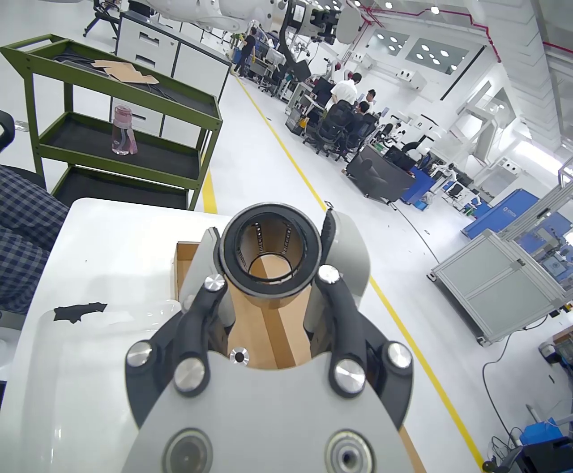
What's the straight distance from the point at (312,212) over to the point at (465,274)? Give it in meters. Round it. 1.7
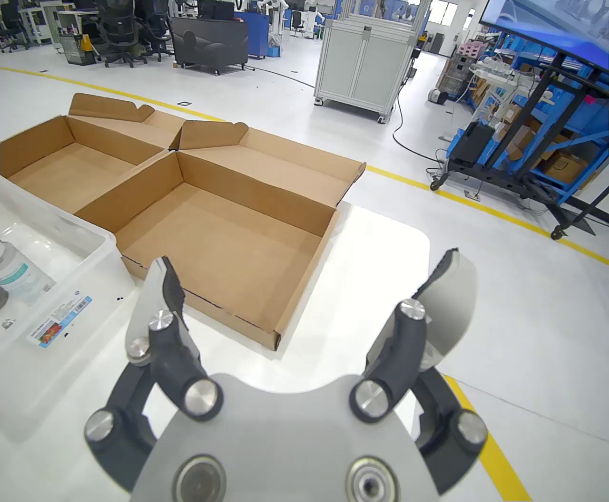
What's the straight distance from the tray located at (95,233) over to the point at (461,60)? Give it in meters. Round it. 4.6
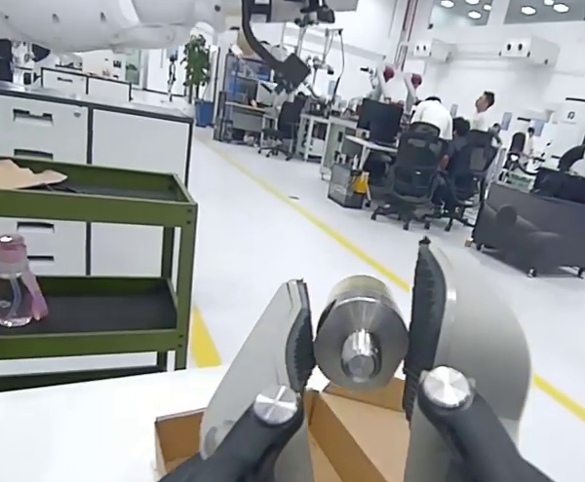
What's the straight distance from the point at (579,295) over to the point at (391,182)? Give it in meters. Round it. 1.9
